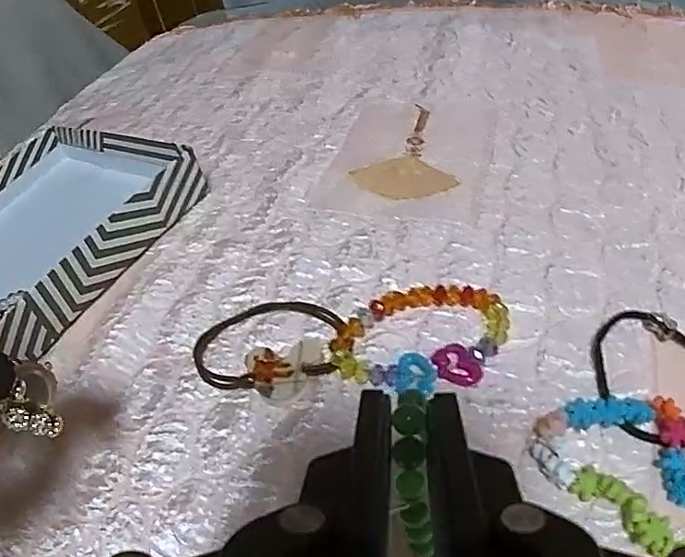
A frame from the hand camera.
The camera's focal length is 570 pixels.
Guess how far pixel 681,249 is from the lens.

24.8 cm.

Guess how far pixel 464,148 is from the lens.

35.2 cm.

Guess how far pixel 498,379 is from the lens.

22.6 cm.

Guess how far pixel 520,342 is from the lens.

23.6 cm.

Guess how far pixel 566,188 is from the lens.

30.2 cm.

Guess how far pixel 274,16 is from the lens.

66.5 cm.

